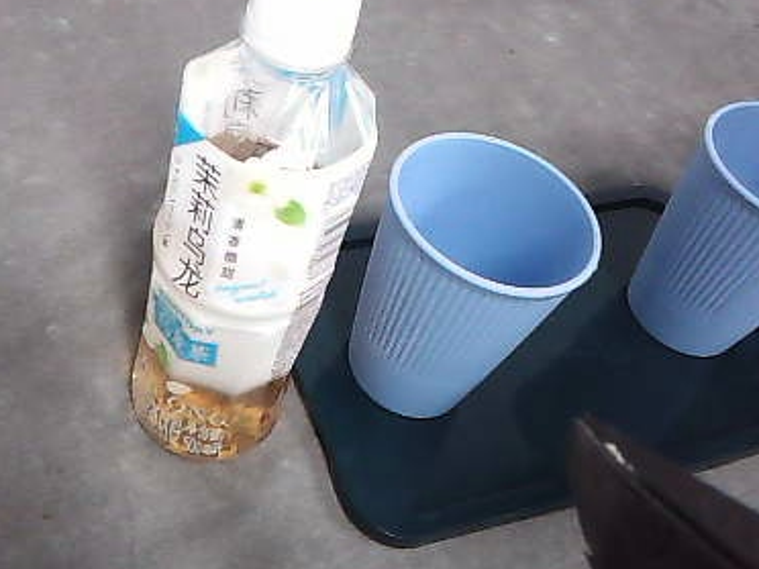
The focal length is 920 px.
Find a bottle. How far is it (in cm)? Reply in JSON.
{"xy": [272, 151], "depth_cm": 26.0}
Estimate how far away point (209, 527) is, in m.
0.361
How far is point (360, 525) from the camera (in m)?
0.370
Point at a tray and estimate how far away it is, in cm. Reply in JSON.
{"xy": [417, 482], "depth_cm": 38.5}
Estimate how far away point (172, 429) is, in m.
0.364
